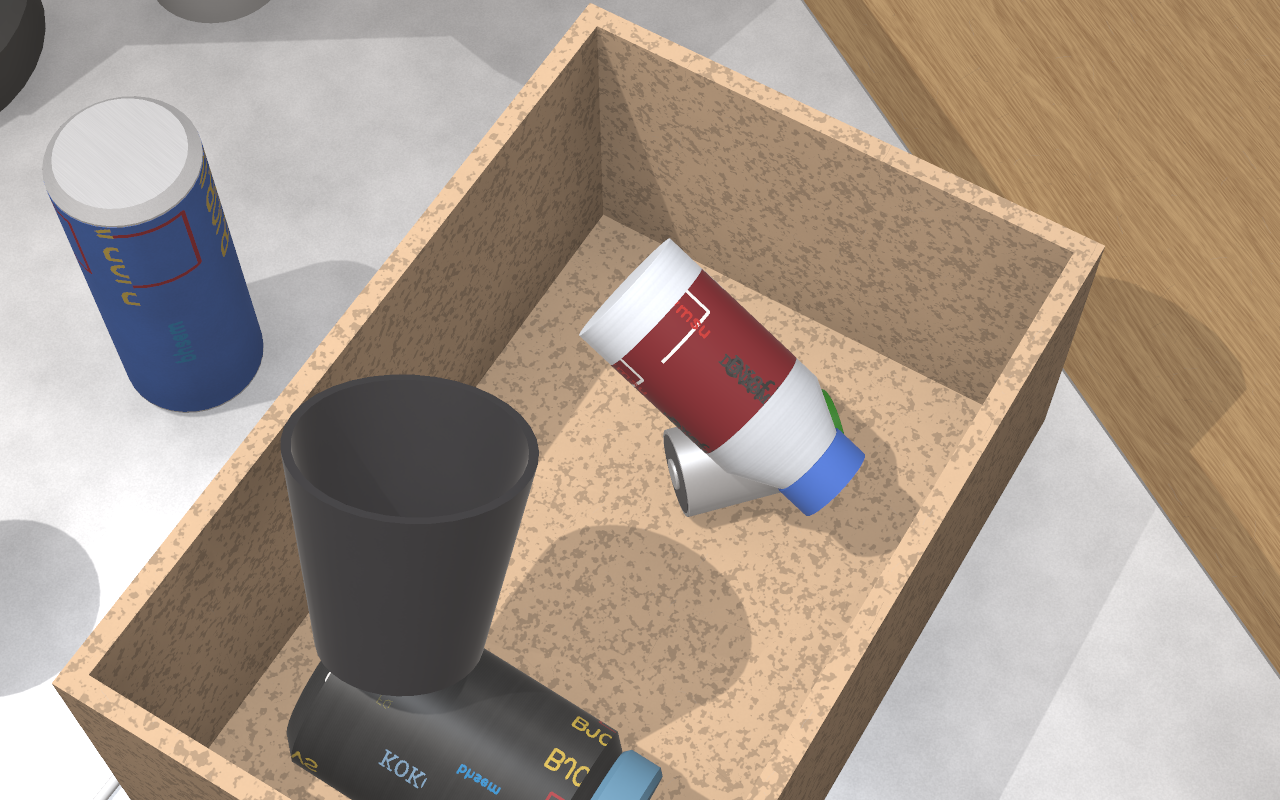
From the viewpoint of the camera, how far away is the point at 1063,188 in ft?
5.628

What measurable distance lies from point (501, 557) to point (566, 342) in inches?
7.82

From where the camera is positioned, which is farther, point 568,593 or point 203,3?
point 203,3

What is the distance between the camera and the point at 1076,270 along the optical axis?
679mm

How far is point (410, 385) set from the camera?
2.112 feet

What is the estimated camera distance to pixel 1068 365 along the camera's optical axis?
163.2 cm

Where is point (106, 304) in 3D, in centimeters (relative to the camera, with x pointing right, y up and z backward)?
(-18.7, 3.4, -72.8)

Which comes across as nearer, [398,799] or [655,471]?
[398,799]

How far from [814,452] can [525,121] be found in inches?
5.93

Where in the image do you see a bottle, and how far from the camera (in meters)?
(723, 379), 0.698 meters

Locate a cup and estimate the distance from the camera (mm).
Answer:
(405,571), 596 mm

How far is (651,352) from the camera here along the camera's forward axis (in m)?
0.697

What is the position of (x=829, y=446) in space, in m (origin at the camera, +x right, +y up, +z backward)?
(0.065, -0.016, -0.713)

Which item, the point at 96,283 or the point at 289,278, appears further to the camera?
the point at 289,278

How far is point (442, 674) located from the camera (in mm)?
633

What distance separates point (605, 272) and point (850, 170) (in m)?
0.138

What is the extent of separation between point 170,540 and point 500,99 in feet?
0.979

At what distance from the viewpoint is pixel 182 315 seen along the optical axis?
0.729 metres

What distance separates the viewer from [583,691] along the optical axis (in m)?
0.732
